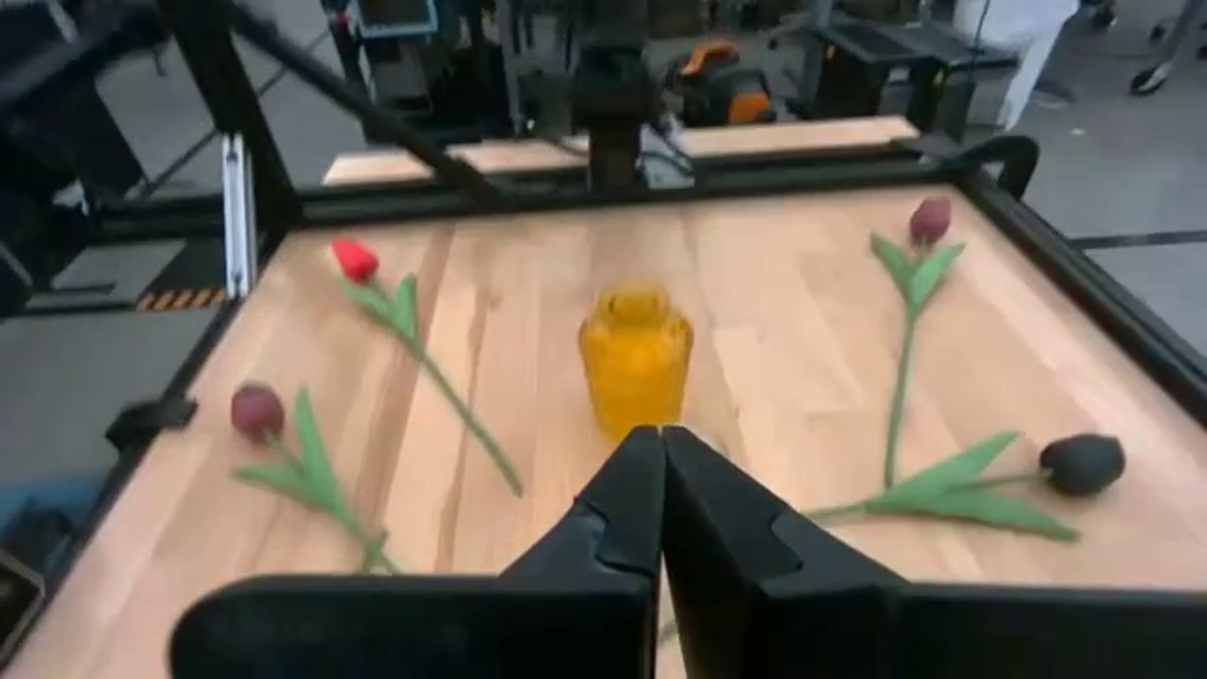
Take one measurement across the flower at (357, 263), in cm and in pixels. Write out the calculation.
True size ≈ 4.6 cm
Endpoints: (336, 241), (370, 276)
Size in the image = √((370 − 336)² + (276 − 241)²) = 49 px
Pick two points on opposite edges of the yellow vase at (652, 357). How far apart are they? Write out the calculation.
True size ≈ 6.5 cm
Endpoints: (587, 372), (690, 349)
Size in the image = √((690 − 587)² + (372 − 349)²) = 106 px
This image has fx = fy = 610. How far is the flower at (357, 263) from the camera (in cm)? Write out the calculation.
Depth = focal length × true size ÷ size in the image = 610 × 4.6 ÷ 49 = 57.3 cm
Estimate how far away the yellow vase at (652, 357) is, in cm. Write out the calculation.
Depth = focal length × true size ÷ size in the image = 610 × 6.5 ÷ 106 = 37.4 cm
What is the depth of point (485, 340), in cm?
50.4
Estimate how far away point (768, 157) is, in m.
0.688
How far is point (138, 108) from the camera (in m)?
3.381
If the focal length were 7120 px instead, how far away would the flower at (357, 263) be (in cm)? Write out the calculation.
Depth = focal length × true size ÷ size in the image = 7120 × 4.6 ÷ 49 = 668.4 cm
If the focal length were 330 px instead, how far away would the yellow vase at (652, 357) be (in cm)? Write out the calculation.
Depth = focal length × true size ÷ size in the image = 330 × 6.5 ÷ 106 = 20.2 cm
